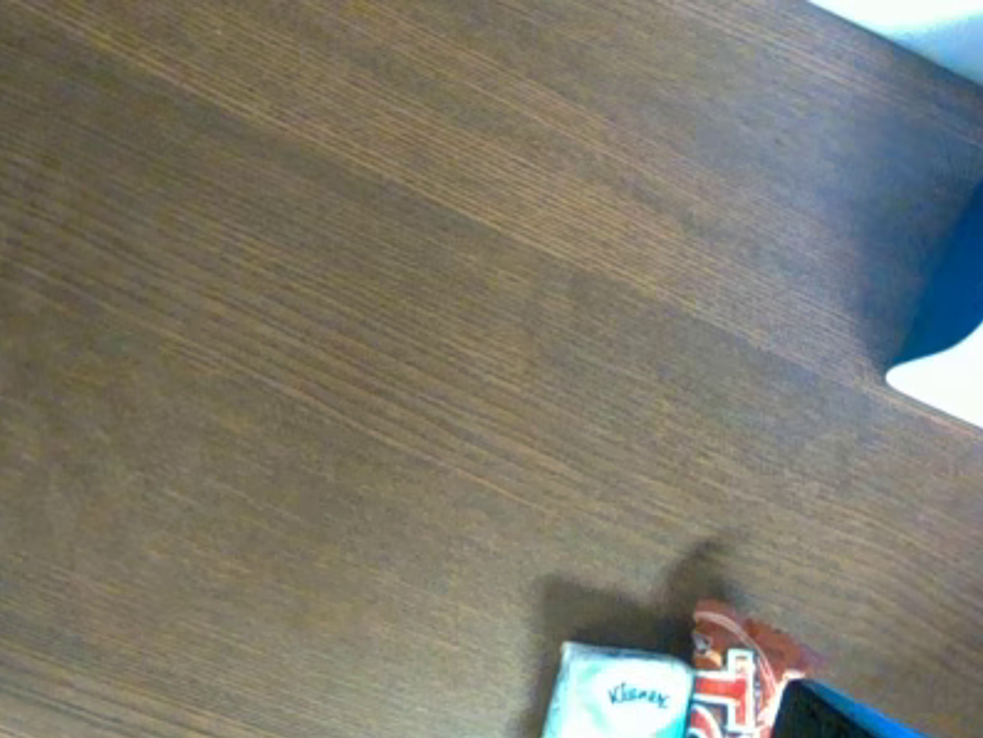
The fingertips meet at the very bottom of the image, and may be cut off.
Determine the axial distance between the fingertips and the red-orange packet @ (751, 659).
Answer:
19.1 centimetres
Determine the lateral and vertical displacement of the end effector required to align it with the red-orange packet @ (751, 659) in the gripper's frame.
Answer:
15.4 centimetres to the right and 15.4 centimetres down
